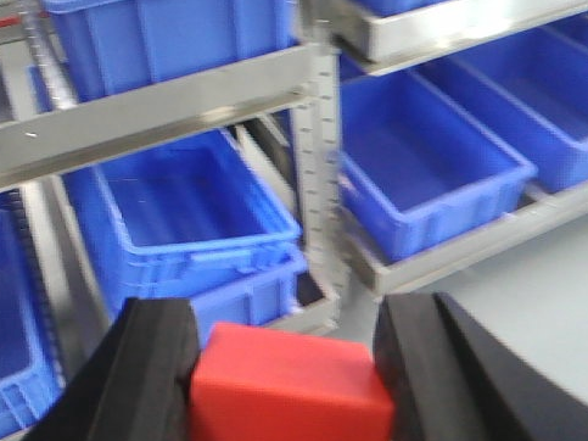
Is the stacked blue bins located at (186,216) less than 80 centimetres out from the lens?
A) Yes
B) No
B
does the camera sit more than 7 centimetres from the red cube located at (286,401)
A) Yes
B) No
A
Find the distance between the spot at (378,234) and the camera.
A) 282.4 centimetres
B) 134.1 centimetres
B
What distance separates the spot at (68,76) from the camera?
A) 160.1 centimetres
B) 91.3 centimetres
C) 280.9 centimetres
B
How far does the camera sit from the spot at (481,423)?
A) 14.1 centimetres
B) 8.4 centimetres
B
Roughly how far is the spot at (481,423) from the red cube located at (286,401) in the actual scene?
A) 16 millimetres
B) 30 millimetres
B
